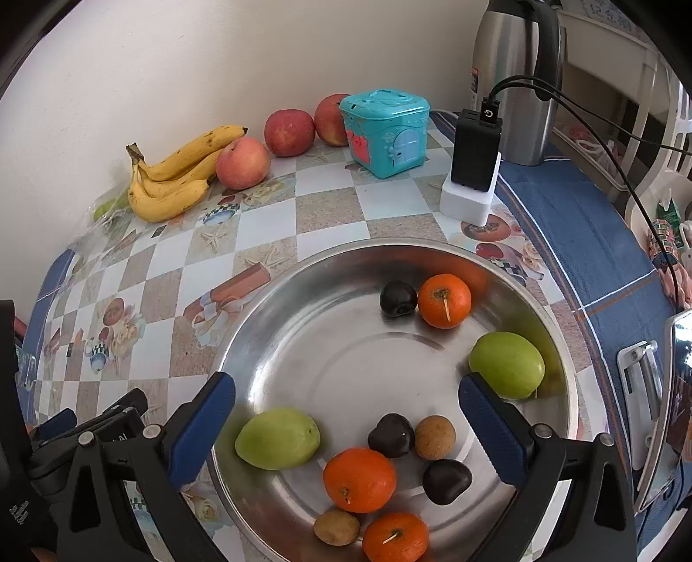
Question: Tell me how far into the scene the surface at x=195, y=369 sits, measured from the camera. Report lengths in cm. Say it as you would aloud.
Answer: nineteen centimetres

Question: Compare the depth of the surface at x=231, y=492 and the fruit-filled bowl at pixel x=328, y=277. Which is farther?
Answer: the fruit-filled bowl at pixel x=328, y=277

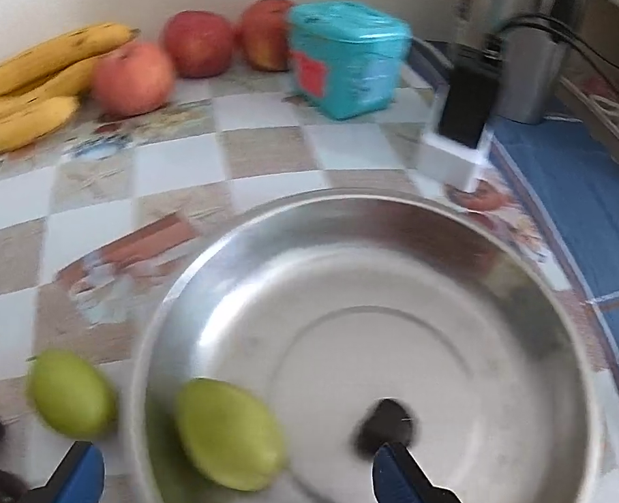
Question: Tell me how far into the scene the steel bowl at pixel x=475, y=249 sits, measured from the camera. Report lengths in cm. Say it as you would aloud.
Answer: twenty-three centimetres

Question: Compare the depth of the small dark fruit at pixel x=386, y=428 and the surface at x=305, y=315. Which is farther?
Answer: the surface at x=305, y=315

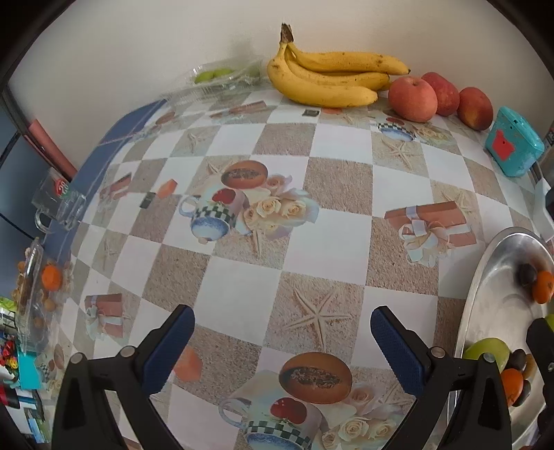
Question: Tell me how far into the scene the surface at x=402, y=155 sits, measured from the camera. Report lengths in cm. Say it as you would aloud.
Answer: nineteen centimetres

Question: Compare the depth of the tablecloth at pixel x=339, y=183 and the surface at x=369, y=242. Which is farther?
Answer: the tablecloth at pixel x=339, y=183

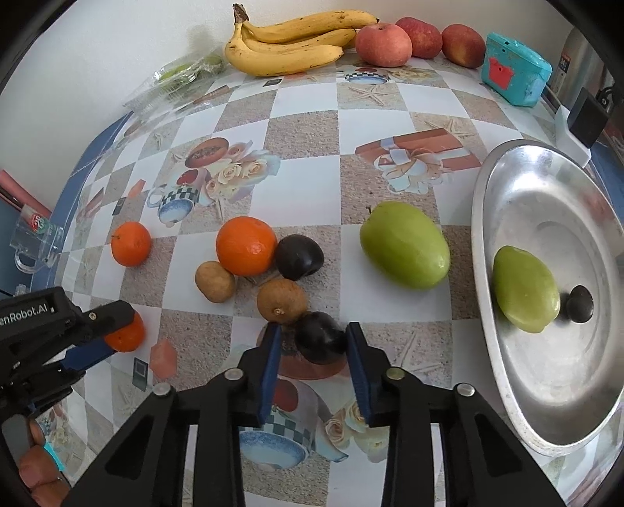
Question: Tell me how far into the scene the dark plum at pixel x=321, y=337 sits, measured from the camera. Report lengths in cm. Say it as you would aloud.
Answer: eleven centimetres

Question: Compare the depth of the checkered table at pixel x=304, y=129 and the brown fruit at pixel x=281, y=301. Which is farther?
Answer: the checkered table

